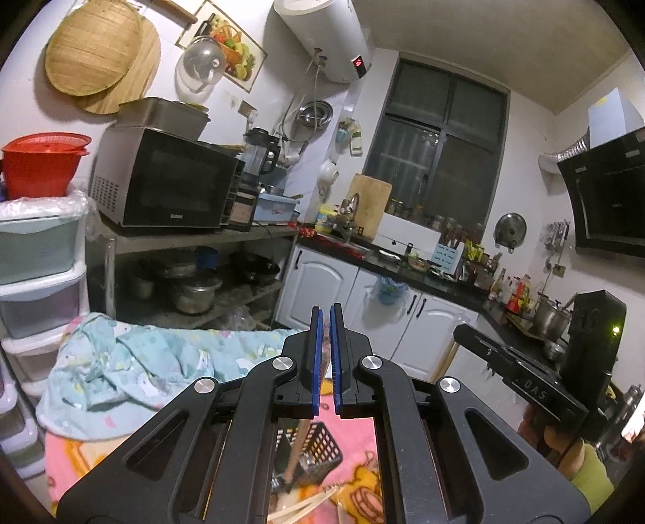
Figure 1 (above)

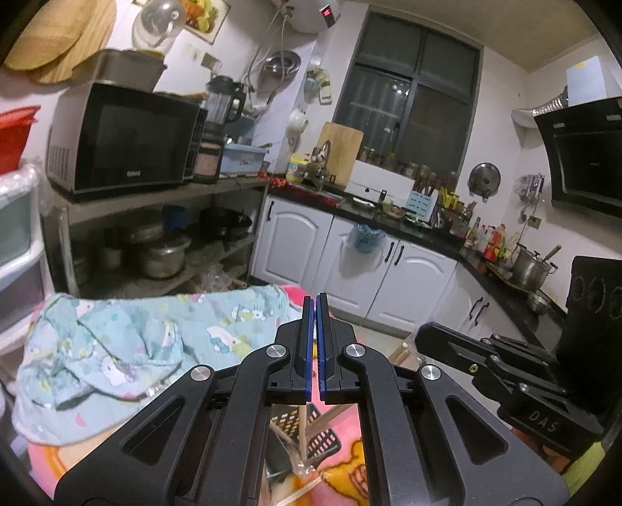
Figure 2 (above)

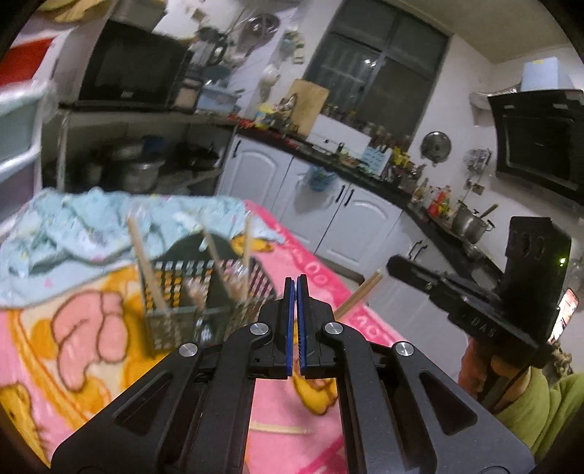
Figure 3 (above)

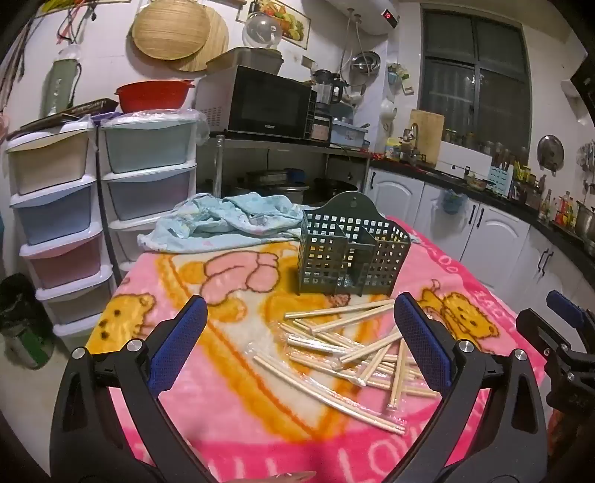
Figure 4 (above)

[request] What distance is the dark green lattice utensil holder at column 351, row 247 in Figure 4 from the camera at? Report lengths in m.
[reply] 0.34
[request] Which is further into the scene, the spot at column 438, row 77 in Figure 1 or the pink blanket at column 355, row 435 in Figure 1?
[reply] spot at column 438, row 77 in Figure 1
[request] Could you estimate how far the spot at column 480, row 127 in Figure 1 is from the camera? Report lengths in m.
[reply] 1.70
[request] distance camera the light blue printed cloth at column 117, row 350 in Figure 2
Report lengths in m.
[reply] 0.29
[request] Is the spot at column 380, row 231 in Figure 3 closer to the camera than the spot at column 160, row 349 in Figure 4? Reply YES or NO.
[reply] NO
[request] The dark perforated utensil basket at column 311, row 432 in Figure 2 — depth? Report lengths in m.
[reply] 0.25
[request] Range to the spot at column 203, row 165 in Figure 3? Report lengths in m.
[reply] 1.27
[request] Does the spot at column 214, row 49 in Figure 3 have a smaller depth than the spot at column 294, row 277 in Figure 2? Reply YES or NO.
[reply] YES
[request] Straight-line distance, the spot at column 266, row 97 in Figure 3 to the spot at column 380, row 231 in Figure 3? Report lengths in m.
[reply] 1.49
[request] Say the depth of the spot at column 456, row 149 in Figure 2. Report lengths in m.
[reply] 1.62
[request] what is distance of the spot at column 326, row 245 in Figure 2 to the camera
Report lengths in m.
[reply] 1.44
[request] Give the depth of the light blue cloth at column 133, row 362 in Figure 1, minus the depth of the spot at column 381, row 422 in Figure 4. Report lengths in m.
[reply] 0.20
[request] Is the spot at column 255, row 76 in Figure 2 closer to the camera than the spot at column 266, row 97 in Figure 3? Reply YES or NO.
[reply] YES
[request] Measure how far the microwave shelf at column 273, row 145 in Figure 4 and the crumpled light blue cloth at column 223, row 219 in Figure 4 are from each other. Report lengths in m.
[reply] 0.48
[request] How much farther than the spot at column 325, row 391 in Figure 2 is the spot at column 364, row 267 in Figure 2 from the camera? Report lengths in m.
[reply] 1.36
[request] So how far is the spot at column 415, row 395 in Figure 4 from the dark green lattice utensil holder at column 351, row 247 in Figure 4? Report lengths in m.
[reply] 0.23
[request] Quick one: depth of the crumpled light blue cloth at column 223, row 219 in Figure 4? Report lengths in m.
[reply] 0.51
